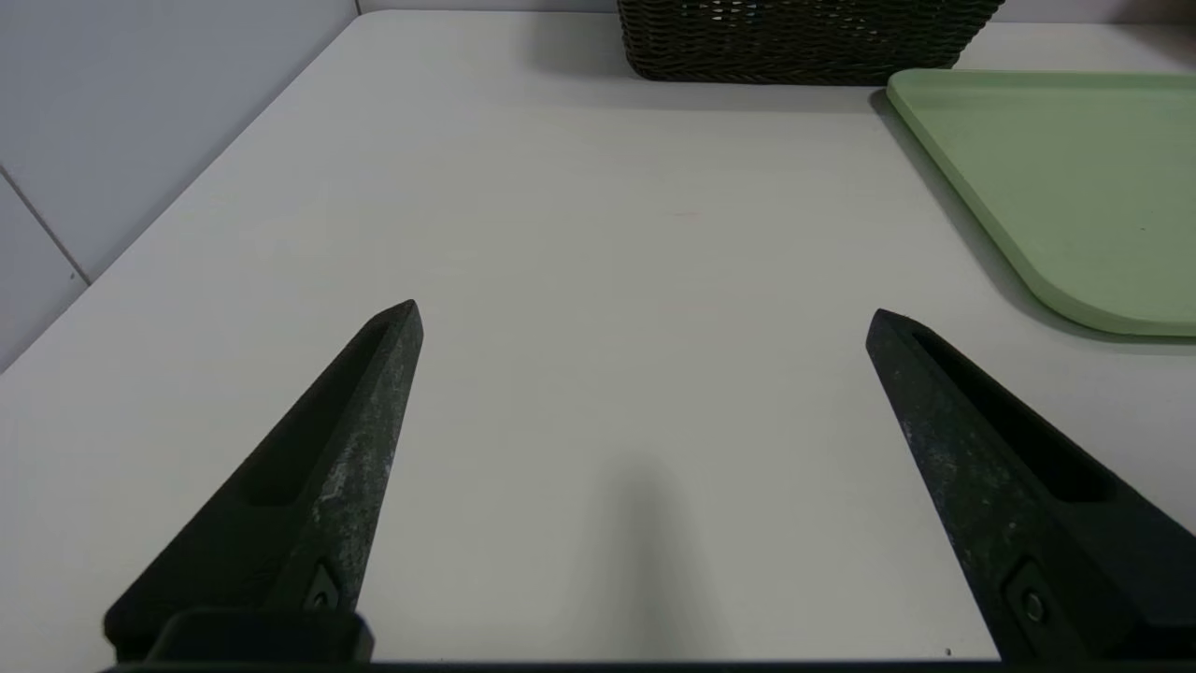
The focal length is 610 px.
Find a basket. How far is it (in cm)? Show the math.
Location: (695, 40)
Endpoints: (624, 42), (968, 42)
Apparent size = 968 - 624 = 344 px
True size ~ 23.7 cm
Distance = focal length * true size / apparent size = 610 * 23.7 / 344 = 42.0 cm
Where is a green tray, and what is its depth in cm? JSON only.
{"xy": [1060, 148], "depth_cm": 36.4}
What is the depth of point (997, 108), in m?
0.40
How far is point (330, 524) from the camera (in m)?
0.08
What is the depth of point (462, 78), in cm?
44.6
